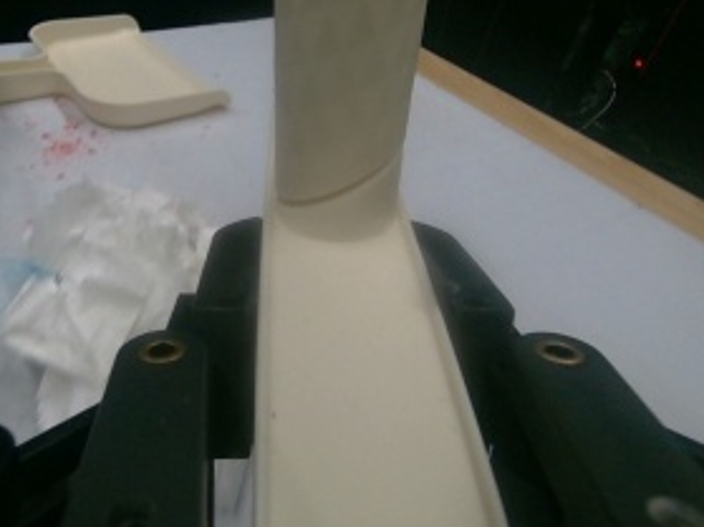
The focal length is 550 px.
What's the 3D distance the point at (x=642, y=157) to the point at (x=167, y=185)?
181.9 centimetres.
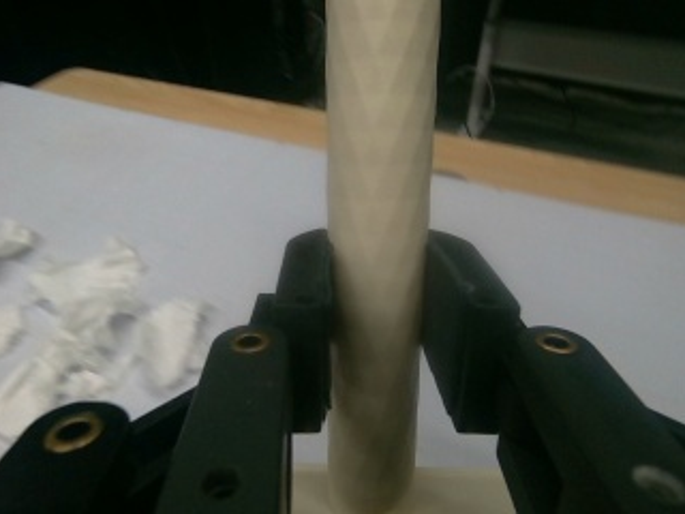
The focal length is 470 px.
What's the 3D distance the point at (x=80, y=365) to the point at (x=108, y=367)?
1.8 centimetres.
